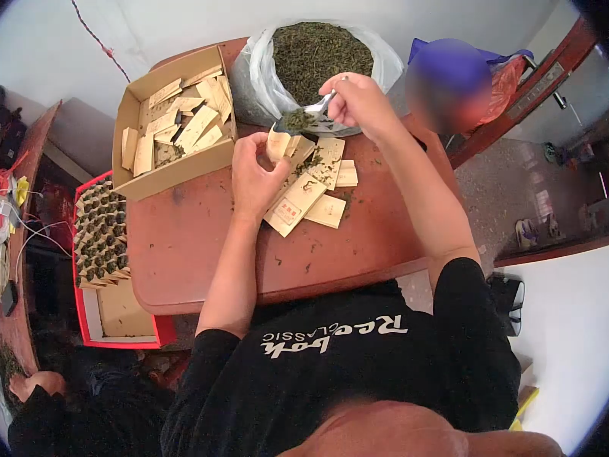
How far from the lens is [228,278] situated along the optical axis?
345mm

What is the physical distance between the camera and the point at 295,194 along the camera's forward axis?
39.9 cm

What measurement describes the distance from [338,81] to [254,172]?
18.1 centimetres

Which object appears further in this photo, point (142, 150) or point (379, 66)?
point (142, 150)

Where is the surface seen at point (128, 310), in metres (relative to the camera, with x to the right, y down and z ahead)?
(-0.531, 0.252, 0.529)

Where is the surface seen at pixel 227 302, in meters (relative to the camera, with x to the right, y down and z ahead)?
(-0.119, 0.115, 0.337)

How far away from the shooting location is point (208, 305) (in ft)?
1.110

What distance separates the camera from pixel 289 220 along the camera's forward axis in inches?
15.41

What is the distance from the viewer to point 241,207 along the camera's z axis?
341 millimetres

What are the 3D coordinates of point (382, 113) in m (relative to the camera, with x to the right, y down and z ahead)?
(0.102, -0.146, 0.262)

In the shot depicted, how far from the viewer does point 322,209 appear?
1.357ft

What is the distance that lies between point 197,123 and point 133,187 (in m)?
0.228

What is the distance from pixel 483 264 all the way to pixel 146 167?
1827 millimetres

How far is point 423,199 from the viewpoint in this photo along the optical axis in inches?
11.58

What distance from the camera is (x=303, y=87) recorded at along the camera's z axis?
0.431 metres

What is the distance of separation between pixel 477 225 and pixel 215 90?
65.12 inches

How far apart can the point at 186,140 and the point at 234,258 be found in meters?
0.292

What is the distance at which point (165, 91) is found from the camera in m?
0.459

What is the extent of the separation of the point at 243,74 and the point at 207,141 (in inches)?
6.37
